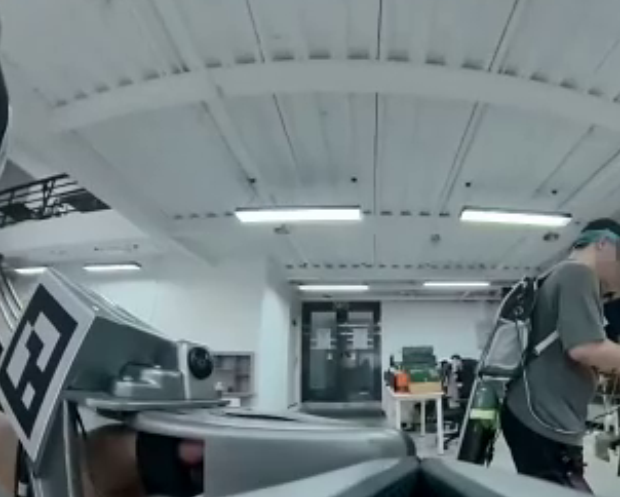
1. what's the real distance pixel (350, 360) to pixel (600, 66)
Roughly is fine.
About 15 feet.
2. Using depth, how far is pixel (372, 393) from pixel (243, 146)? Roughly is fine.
About 12 feet.
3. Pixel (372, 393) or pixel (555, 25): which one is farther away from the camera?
Pixel (372, 393).
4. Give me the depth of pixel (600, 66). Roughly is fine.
About 4 feet.
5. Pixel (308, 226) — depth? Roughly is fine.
About 12 feet.
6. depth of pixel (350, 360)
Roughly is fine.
About 15 feet.
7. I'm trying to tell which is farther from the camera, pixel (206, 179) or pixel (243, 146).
Pixel (206, 179).
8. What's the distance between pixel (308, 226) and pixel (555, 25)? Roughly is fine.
About 10 feet.
